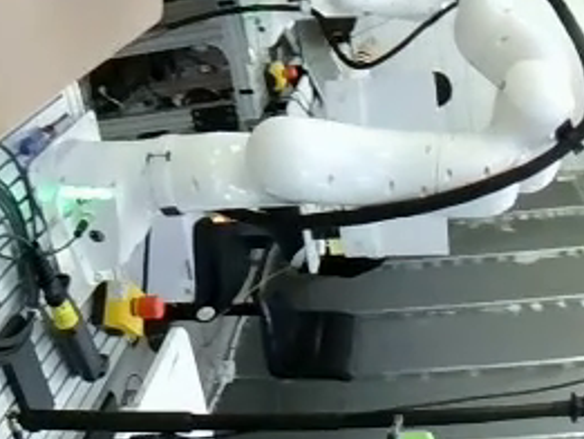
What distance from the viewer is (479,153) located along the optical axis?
3.451 ft

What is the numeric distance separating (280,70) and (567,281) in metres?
2.42

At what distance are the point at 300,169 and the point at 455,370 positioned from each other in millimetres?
2953

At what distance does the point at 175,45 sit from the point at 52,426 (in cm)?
178.4

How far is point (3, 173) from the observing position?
97.6 cm

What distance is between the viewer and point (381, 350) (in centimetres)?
392.3

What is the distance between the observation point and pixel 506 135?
106.2cm

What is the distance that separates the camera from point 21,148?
1.02 m

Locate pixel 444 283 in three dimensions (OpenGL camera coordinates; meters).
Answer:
(0.805, -0.329, -4.226)

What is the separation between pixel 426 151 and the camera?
105.2 centimetres

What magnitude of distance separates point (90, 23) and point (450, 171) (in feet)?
1.61

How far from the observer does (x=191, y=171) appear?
3.556 ft

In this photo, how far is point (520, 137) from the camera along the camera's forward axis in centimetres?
105.3

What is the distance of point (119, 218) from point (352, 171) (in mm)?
328

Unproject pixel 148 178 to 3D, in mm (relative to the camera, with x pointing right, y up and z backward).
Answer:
(-193, 57, -1090)

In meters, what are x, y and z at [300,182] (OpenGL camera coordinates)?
(0.012, 0.047, -1.036)

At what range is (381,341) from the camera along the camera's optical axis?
3965 mm
